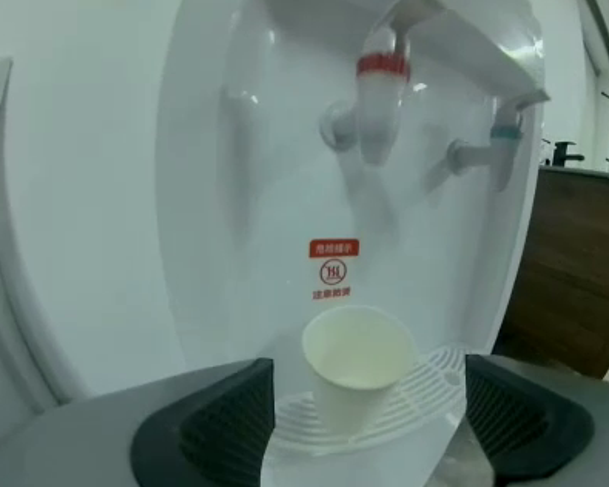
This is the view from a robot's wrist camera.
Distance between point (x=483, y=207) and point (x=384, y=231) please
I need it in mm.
118 mm

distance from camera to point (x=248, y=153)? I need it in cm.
12.8 cm

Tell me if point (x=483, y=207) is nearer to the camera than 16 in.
Yes

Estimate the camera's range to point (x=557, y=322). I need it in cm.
39.0 cm

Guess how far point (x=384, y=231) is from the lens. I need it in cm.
16.3 cm

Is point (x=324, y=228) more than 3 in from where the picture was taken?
Yes

